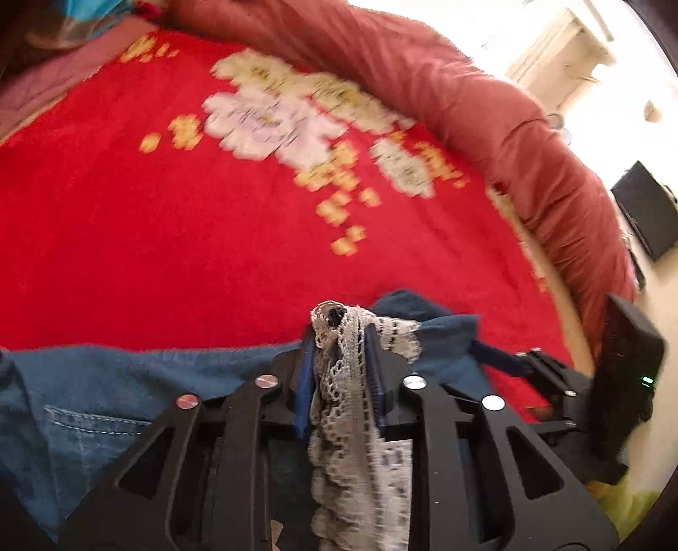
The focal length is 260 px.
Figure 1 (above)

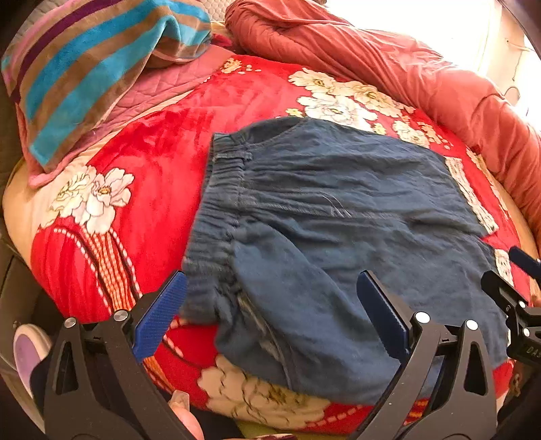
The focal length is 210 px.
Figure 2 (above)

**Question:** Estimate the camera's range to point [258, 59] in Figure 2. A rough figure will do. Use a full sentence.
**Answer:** The range from the camera to point [258, 59] in Figure 2 is 48 cm.

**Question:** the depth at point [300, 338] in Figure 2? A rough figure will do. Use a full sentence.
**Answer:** Point [300, 338] in Figure 2 sits 11 cm from the camera.

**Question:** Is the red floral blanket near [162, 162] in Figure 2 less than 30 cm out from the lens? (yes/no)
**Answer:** Yes.

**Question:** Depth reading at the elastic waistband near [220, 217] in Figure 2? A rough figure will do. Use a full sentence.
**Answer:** The depth of the elastic waistband near [220, 217] in Figure 2 is 17 cm.

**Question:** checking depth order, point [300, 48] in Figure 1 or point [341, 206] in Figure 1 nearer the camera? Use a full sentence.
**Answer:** Between point [300, 48] in Figure 1 and point [341, 206] in Figure 1, the one that comes first in depth is point [341, 206] in Figure 1.

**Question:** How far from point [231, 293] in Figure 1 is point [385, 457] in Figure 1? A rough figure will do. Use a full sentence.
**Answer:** The straight-line distance between point [385, 457] in Figure 1 and point [231, 293] in Figure 1 is 11 cm.

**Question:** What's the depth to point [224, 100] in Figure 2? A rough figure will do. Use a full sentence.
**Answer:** The z-distance from the camera to point [224, 100] in Figure 2 is 34 cm.

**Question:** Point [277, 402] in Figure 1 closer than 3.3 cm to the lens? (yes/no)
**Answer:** No.

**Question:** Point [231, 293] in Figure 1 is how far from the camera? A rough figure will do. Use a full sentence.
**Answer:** Point [231, 293] in Figure 1 lies at roughly 13 cm from the camera.

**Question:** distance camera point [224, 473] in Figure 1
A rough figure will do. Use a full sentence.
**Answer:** Point [224, 473] in Figure 1 lies at roughly 4 cm from the camera.

